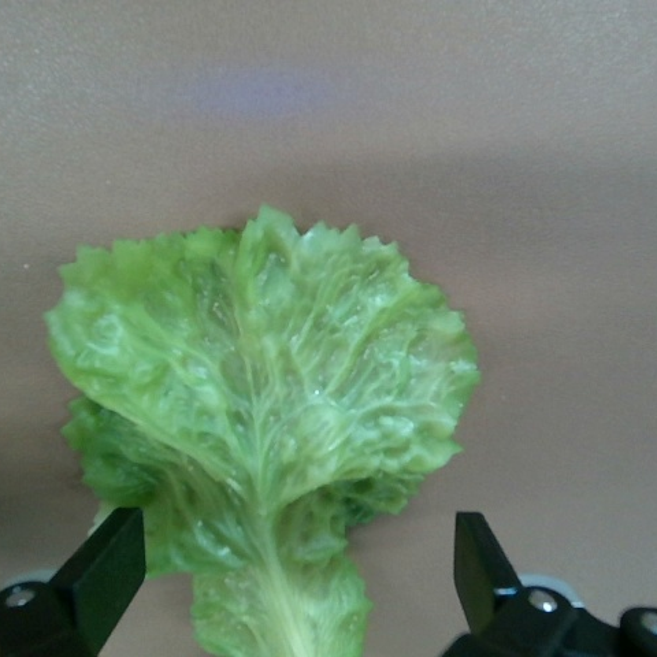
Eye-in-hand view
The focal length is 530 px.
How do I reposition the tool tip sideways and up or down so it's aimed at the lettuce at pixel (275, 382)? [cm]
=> left: 1 / up: 5
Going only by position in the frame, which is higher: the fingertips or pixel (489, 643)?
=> the fingertips
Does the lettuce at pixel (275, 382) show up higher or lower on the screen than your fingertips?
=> higher
